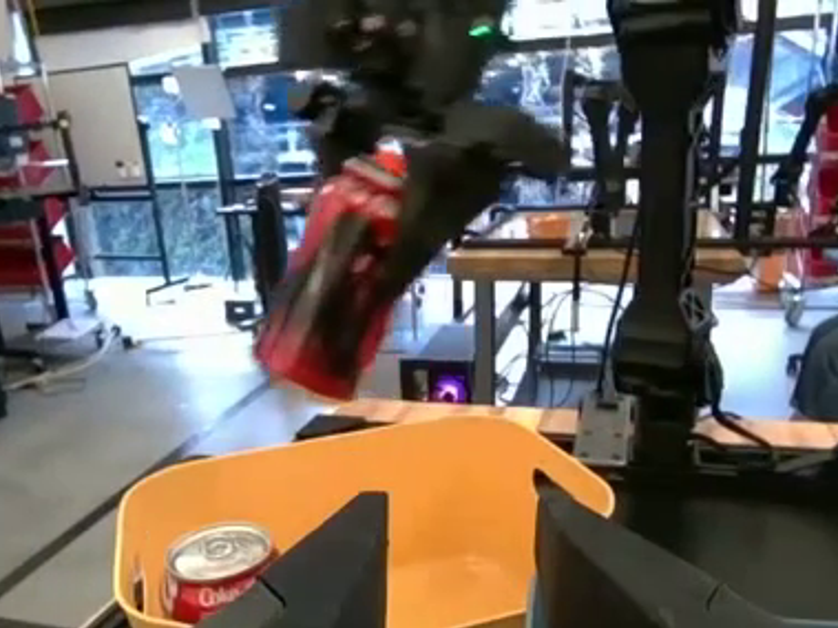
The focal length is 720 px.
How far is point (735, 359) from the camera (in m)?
3.256
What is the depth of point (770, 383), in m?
2.957
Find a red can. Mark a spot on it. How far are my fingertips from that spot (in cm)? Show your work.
Where the fingertips would meet: at (467, 530), depth ≈ 11.0 cm
Red can: at (224, 553), depth ≈ 36.4 cm
Forward = object depth - fingertip depth = 36.4 - 11.0 = 25.4 cm
Right of the fingertips ≈ -10.0 cm
Down from the fingertips ≈ 5.7 cm
Straight-line distance = √(forward² + right² + down²) = √(25.4² + (-10.0)² + 5.7²) = 27.9 cm
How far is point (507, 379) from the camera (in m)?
2.717
